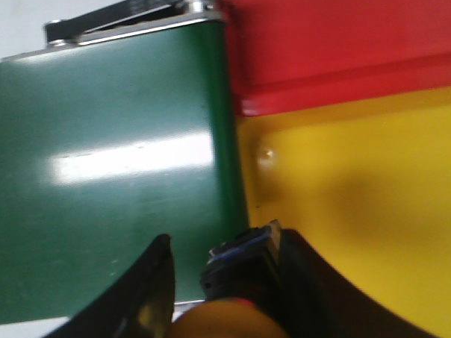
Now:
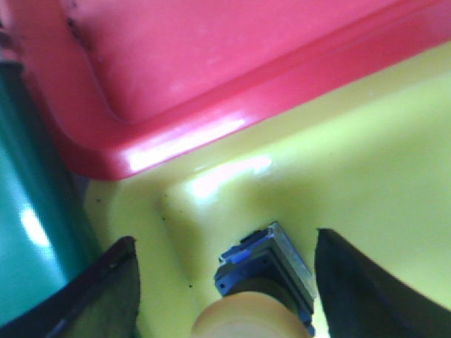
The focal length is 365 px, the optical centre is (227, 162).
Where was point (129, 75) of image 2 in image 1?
[260, 53]
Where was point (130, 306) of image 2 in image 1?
on the gripper
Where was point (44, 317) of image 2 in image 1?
on the gripper
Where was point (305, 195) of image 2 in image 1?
[358, 162]
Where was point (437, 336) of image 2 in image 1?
on the gripper
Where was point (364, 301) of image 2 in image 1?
on the gripper
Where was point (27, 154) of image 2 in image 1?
[222, 83]
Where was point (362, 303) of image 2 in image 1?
on the gripper
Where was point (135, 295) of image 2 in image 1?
on the gripper
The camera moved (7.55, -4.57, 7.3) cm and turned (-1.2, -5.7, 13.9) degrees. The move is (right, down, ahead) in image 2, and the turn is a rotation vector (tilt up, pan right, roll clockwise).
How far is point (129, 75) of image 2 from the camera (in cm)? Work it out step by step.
Match in image 1: (260, 53)
Lens distortion: small
Without the rotation = (260, 53) rotated by (1.2, 5.7, -13.9) degrees = (268, 34)
Shift in x = 268 - 129 = 139 px
Pixels from centre = 268 - 227 = 41 px
Depth = (focal length × move right - pixels from centre × move ahead) / shift = (365 × 7.55 - 41 × 7.3) / 139 = (2755.75 - 299.3) / 139 = 2456.45 / 139 = 17.7 cm
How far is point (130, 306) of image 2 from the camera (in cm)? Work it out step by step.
Match in image 1: it moves with the camera, so can't triangulate
Estimated depth ≈ 10.3 cm
